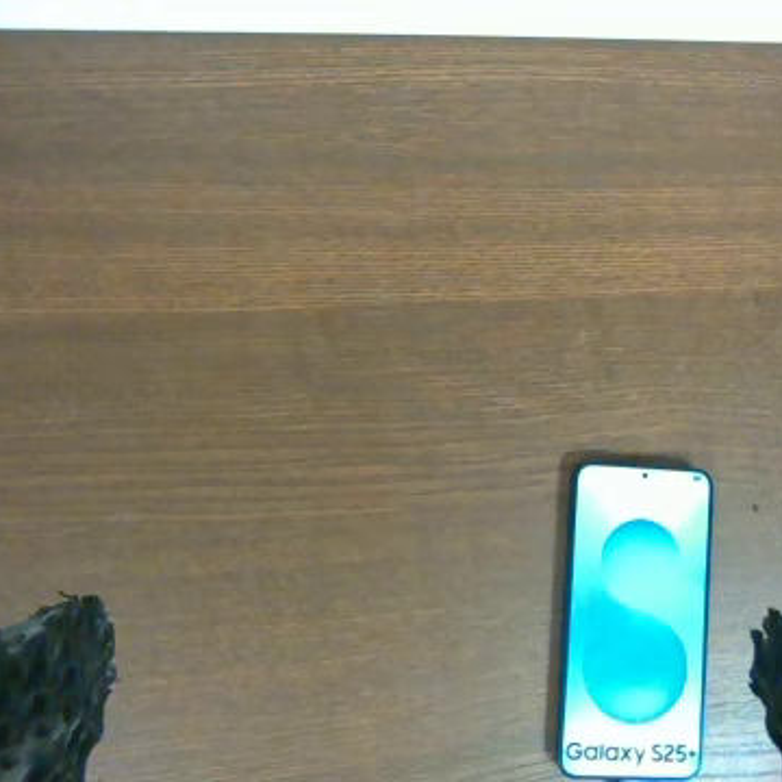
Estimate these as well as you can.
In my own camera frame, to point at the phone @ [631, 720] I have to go down.
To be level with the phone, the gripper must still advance 7.0in.
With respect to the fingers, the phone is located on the right.
